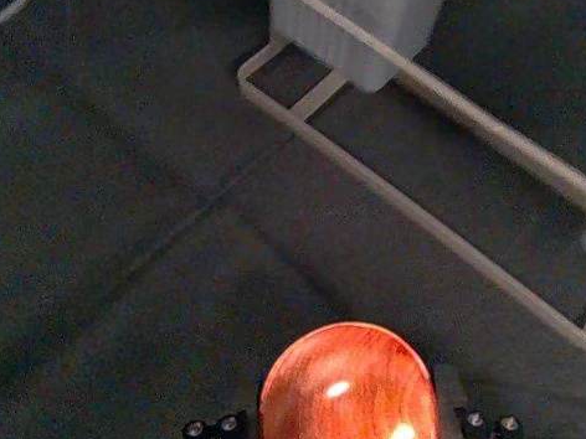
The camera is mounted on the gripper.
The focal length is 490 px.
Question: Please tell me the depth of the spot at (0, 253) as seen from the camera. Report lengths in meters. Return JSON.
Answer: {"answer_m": 0.218}

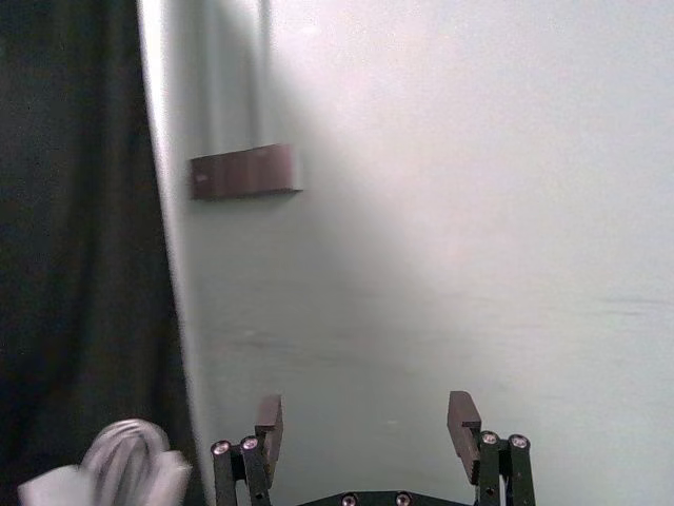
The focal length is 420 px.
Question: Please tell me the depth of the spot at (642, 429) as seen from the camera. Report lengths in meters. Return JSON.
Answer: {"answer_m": 0.577}

